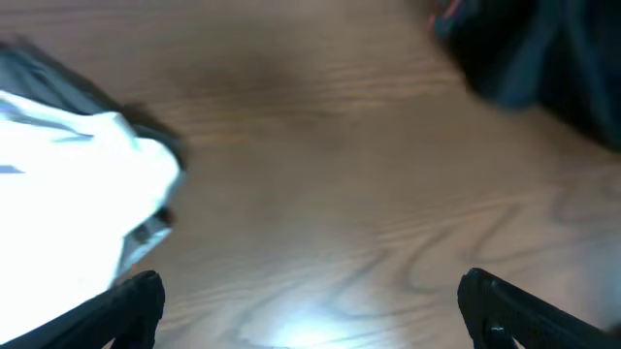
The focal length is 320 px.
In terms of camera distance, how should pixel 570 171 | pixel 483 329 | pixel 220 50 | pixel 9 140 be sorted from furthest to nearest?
pixel 570 171, pixel 220 50, pixel 9 140, pixel 483 329

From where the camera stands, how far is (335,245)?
382 millimetres

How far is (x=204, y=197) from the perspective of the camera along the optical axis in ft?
1.216

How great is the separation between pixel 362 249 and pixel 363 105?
0.187 metres

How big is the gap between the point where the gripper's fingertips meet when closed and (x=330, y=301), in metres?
0.300

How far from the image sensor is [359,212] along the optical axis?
39.3 cm

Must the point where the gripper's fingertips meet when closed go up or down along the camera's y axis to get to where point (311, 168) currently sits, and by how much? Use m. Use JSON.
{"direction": "up", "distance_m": 0.042}

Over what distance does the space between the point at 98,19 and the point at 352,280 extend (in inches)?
17.70

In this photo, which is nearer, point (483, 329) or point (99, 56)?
point (483, 329)

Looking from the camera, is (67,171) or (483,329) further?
(67,171)

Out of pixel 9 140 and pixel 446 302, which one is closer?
pixel 9 140

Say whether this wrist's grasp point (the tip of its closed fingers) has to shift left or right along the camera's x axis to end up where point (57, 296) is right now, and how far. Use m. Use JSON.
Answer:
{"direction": "left", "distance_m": 0.203}

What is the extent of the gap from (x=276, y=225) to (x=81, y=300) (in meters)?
0.195

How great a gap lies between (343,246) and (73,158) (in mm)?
292

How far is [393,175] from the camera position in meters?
0.407

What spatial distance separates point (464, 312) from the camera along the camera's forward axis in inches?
3.70

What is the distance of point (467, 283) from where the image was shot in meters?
0.092

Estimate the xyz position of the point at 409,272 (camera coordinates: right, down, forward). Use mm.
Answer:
(121, 122, 389)

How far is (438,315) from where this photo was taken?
38.5cm

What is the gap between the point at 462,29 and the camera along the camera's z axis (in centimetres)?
43.0

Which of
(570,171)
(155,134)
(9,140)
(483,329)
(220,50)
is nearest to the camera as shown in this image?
(483,329)

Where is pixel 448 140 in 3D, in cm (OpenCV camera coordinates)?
(18.5, -4.7, 42.6)

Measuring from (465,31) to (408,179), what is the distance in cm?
22.0

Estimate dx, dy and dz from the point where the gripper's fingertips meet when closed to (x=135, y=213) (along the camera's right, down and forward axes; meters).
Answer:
(-0.165, 0.003, 0.199)

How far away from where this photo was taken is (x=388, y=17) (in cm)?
44.5

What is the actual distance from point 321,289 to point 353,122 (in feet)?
0.695

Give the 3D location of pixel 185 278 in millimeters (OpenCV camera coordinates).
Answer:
(-143, 117, 354)
